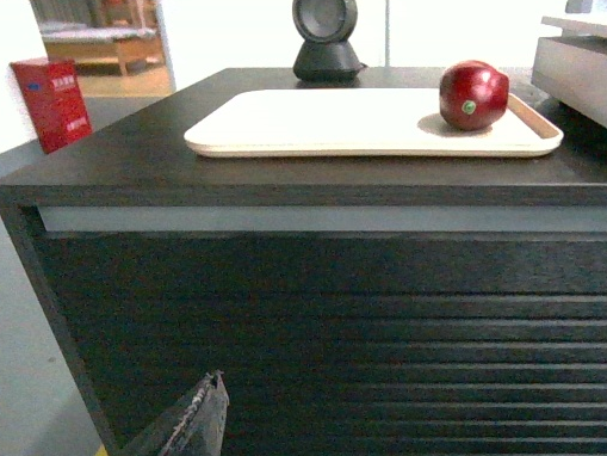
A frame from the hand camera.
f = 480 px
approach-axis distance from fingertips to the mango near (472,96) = 35cm
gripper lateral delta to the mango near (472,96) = right 7cm
